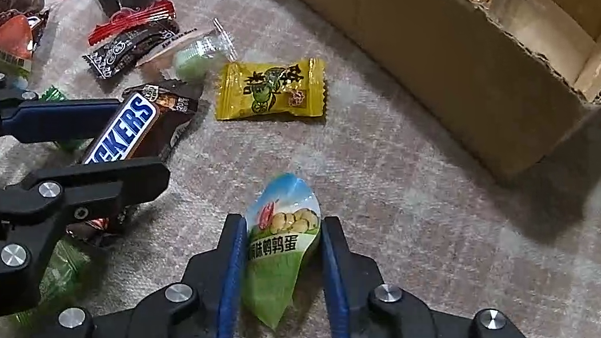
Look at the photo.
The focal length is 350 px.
Operator: Which half, bottom or top, does the bar occupy after the frame is given a three-quarter turn anticlockwise?
Robot: top
Operator: If I exchange the positions of the bar and the yellow candy @ [269, 90], which way does the bar travel in this photo, left or right?
Robot: right
